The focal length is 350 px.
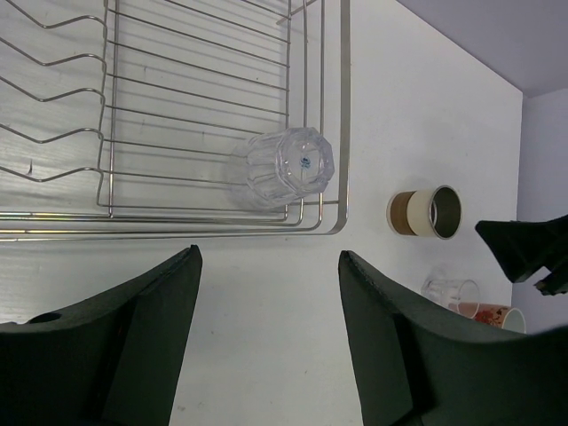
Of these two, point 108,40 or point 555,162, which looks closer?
point 108,40

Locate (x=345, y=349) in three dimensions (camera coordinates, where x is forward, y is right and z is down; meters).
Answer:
(0.498, 0.091, 0.193)

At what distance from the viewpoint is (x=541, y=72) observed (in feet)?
2.369

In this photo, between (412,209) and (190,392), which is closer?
(190,392)

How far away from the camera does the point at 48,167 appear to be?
0.313 meters

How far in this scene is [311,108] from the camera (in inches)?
18.53

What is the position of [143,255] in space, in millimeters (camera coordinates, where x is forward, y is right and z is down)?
(356, -143, 41)

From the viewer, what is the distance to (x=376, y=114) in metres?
0.538

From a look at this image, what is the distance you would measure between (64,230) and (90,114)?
0.114m

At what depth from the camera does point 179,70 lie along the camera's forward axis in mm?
377

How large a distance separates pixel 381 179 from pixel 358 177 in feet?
0.160

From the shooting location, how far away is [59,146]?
317 millimetres

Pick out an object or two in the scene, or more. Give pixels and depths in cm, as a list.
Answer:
- rack [177,80]: 37.6 cm

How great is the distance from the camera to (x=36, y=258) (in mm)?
308

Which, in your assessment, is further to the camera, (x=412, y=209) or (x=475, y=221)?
(x=475, y=221)

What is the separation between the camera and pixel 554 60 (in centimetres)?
68.1

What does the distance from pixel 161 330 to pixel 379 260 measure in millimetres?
470
